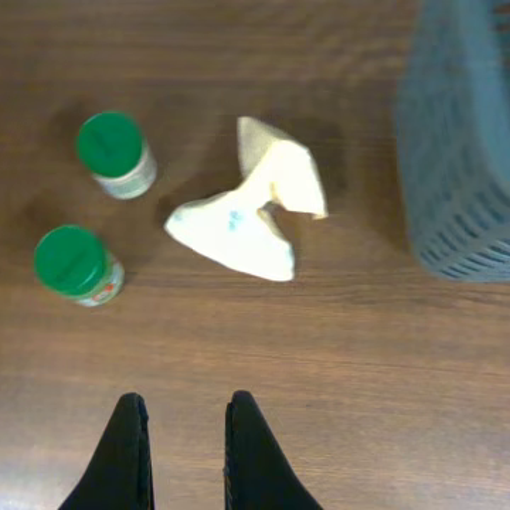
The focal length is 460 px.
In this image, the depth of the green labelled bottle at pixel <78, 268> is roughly 44 centimetres.
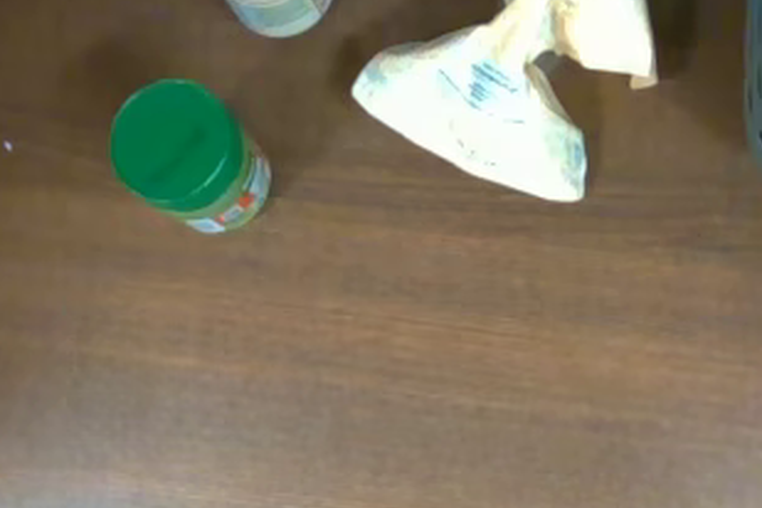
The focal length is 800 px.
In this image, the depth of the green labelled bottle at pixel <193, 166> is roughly 41 centimetres.
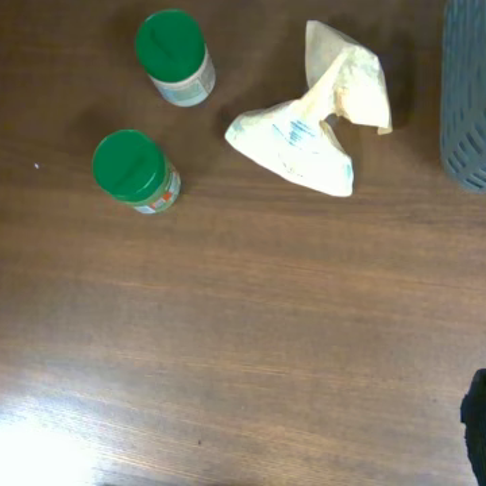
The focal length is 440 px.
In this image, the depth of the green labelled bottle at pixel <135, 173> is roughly 41 centimetres.
